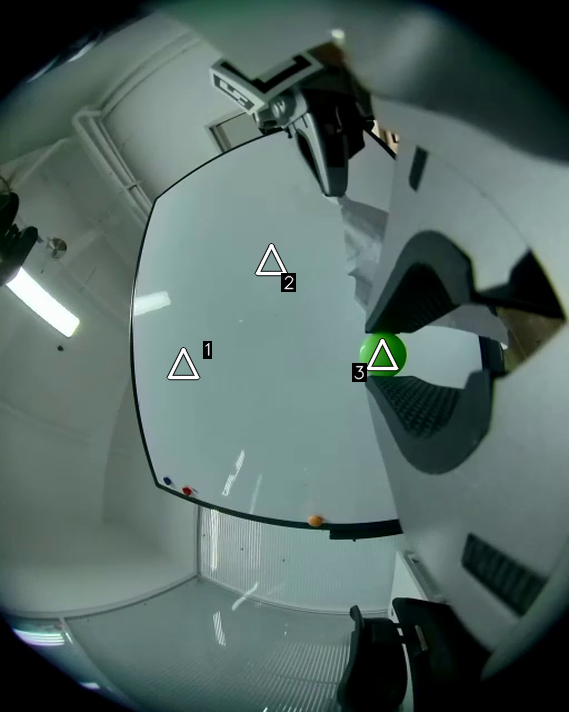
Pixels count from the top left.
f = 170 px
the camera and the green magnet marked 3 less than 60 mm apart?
No.
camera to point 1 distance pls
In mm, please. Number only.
362
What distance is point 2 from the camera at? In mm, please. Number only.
305
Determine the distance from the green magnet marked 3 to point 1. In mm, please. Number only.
400
